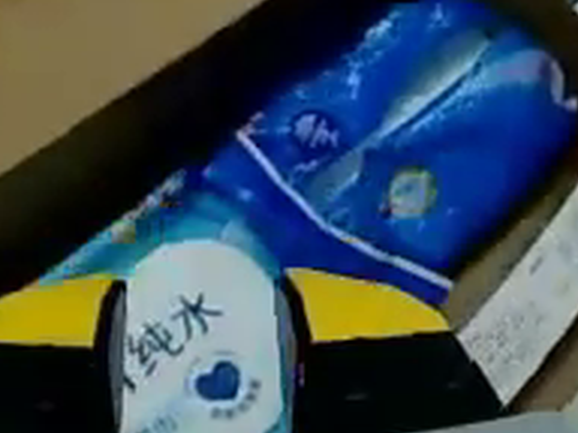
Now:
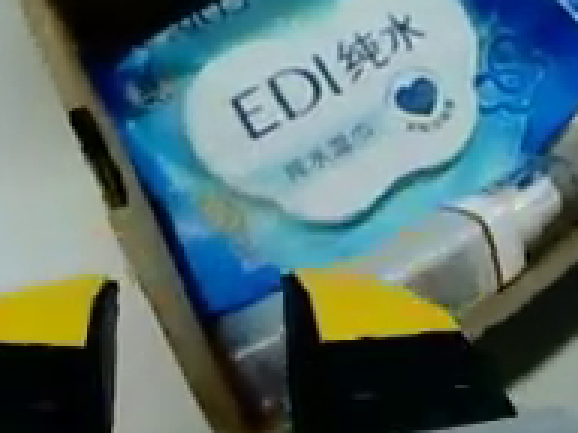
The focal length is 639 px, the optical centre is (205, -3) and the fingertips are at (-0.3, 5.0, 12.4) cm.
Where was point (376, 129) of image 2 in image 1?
[179, 420]
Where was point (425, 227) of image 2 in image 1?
out of view
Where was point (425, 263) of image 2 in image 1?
out of view
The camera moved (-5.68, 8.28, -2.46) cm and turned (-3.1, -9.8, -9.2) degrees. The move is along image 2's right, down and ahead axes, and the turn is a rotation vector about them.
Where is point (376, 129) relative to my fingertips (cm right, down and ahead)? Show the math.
Match in image 1: (179, 420)
Lens distortion: too large to triangulate
Estimated depth: about 20.7 cm
Right of the camera: about 5.7 cm
Down from the camera: about 4.4 cm
Offset = (right, down, depth) - fingertips = (5.7, 4.4, 20.7) - (-0.3, 5.0, 12.4) = (6.0, -0.6, 8.3) cm
Between the fingers? no
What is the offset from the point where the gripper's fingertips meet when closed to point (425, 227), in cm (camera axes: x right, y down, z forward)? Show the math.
Match in image 1: out of view, so can't triangulate
Estimated depth: about 17.0 cm
Right of the camera: about 6.4 cm
Down from the camera: about 6.7 cm
Offset = (right, down, depth) - fingertips = (6.4, 6.7, 17.0) - (-0.3, 5.0, 12.4) = (6.7, 1.7, 4.6) cm
Between the fingers? no
